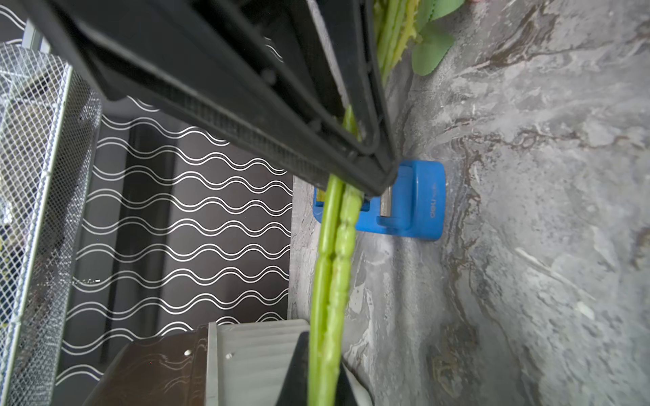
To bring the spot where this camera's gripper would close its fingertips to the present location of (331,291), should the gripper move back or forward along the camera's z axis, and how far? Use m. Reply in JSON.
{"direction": "back", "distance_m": 0.028}

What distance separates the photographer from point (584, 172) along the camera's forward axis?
9.5 centimetres

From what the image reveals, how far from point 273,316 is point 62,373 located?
1.032 feet

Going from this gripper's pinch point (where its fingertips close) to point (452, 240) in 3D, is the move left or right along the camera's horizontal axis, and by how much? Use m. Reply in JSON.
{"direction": "right", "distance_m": 0.084}

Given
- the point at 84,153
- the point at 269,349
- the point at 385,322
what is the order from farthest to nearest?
the point at 84,153
the point at 269,349
the point at 385,322

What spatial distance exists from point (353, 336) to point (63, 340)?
17.26 inches

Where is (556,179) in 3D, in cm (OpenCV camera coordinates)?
(10.7, -0.5, 10.3)

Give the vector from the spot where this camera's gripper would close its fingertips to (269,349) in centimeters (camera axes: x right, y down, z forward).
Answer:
(-5.1, 9.7, 13.2)

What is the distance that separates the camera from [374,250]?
21.2 centimetres

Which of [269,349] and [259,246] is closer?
[269,349]

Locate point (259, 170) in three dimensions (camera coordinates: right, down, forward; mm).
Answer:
(-117, -39, 438)

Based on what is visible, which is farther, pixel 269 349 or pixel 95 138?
pixel 95 138

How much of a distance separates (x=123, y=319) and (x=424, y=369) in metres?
0.452

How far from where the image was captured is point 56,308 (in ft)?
1.038

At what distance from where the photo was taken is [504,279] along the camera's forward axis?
4.66 inches

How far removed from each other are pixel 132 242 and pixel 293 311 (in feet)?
0.938

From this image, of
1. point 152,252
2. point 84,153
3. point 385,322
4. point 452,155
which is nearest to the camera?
point 452,155

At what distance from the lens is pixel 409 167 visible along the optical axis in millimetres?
141

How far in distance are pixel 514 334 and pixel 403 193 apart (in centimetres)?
8.5

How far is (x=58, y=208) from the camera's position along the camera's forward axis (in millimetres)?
305

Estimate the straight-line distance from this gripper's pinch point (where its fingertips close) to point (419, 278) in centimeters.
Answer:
10.1

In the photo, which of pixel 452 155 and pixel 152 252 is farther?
pixel 152 252

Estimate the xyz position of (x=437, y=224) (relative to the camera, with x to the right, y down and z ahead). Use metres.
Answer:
(0.074, 0.019, 0.145)

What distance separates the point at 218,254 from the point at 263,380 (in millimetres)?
274

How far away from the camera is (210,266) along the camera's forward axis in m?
0.414

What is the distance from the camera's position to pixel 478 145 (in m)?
0.134

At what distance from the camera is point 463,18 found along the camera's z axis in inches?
5.73
